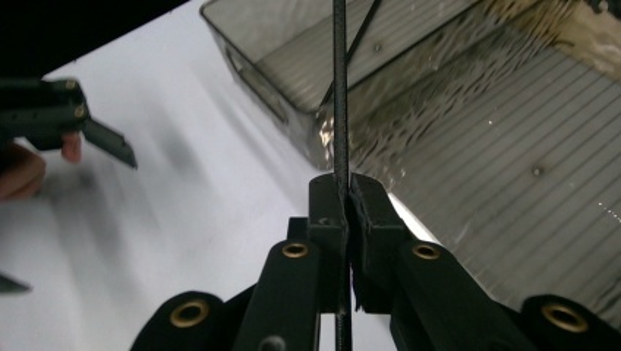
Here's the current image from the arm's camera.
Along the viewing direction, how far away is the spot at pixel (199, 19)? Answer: 14.8 inches
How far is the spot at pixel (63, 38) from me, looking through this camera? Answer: 15.9 inches
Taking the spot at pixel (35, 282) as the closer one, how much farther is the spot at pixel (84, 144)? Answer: 2.4 inches
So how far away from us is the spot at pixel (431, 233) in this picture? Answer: 8.7 inches
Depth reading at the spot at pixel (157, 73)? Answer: 13.5 inches
